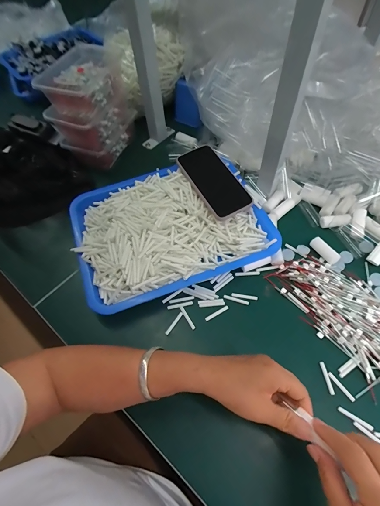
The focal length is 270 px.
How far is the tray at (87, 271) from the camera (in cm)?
47.8
